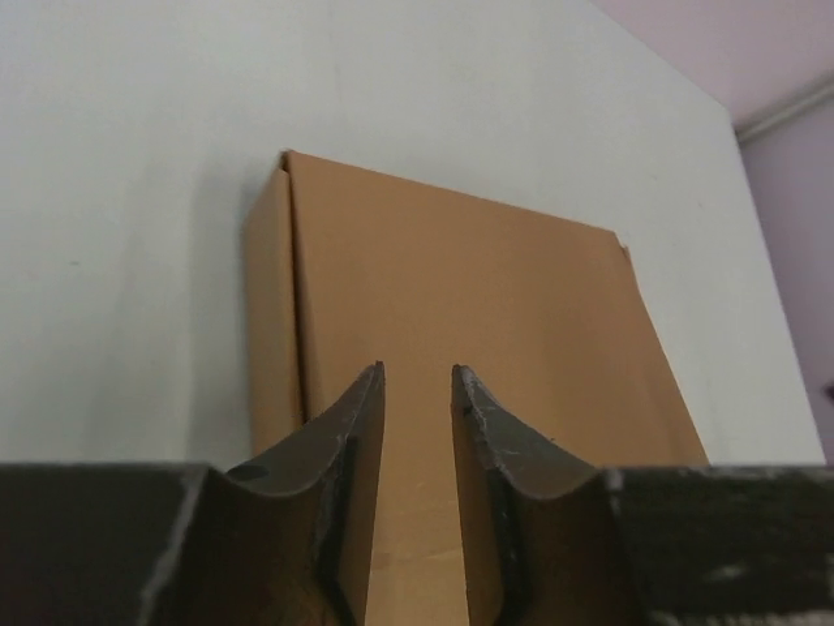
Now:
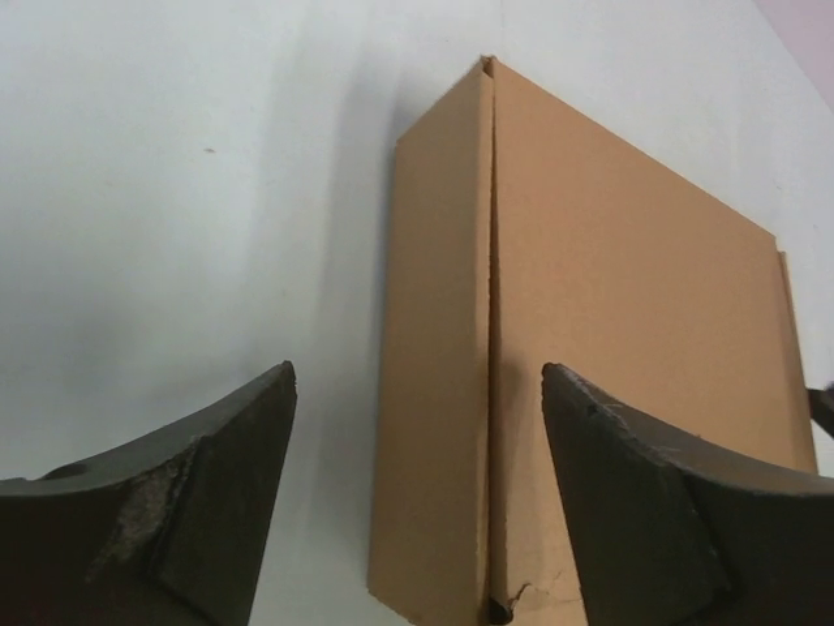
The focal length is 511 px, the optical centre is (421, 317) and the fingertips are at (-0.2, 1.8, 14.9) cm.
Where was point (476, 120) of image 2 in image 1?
[276, 210]
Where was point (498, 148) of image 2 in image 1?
[298, 223]
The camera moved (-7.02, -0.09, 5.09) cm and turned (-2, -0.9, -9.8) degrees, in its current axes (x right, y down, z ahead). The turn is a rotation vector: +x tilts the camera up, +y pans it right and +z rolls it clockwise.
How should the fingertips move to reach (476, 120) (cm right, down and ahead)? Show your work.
Match in image 1: (276, 210)
Lens distortion: small
With the camera's turn undone = (276, 210) rotated by (2, 0.9, 9.8) degrees = (305, 169)
Disparity in x = 305 − 476 = -171 px
Pixels from centre = 305 − 421 = -116 px
Depth = (focal length × move right − pixels from centre × move ahead) ÷ disparity = (511 × (-7.02) − (-116) × 5.09) ÷ (-171) = (-3587.22 − (-590.44)) ÷ (-171) = -2996.78 ÷ (-171) = 17.5 cm
Right of the camera = (x − centre x) × depth ÷ focal length = (476 − 421) × 17.5 ÷ 511 = 1.9 cm
Down from the camera = (y − centre y) × depth ÷ focal length = (120 − 317) × 17.5 ÷ 511 = -6.7 cm
From the fingertips = (right, down, depth) − fingertips = (1.9, -6.7, 17.5) − (-0.2, 1.8, 14.9) = (2.1, -8.5, 2.6) cm
Is that point where the fingertips would close? no
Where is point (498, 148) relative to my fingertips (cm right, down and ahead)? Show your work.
Match in image 1: (298, 223)
Lens distortion: small
With the camera's turn undone = (298, 223) rotated by (2, 0.9, 9.8) degrees = (325, 186)
Disparity in x = 325 − 498 = -173 px
Pixels from centre = 325 − 421 = -96 px
Depth = (focal length × move right − pixels from centre × move ahead) ÷ disparity = (511 × (-7.02) − (-96) × 5.09) ÷ (-173) = (-3587.22 − (-488.64)) ÷ (-173) = -3098.58 ÷ (-173) = 17.9 cm
Right of the camera = (x − centre x) × depth ÷ focal length = (498 − 421) × 17.9 ÷ 511 = 2.7 cm
Down from the camera = (y − centre y) × depth ÷ focal length = (148 − 317) × 17.9 ÷ 511 = -5.9 cm
From the fingertips = (right, down, depth) − fingertips = (2.7, -5.9, 17.9) − (-0.2, 1.8, 14.9) = (2.9, -7.7, 3.0) cm
Is that point where the fingertips would close? no
